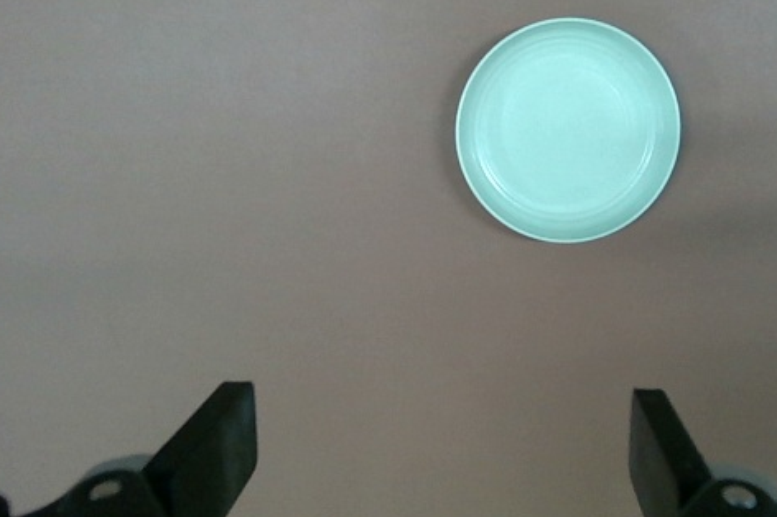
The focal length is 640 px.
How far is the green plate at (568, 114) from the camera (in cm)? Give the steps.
True size ≈ 19.9 cm
Edges: (456, 130), (680, 130)
Size in pixels = 680 - 456 = 224 px
Distance from the camera = focal length × true size / size in pixels = 640 × 19.9 / 224 = 56.9 cm
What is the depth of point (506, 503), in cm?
64.9
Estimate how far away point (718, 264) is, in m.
0.611
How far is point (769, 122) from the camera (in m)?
0.591
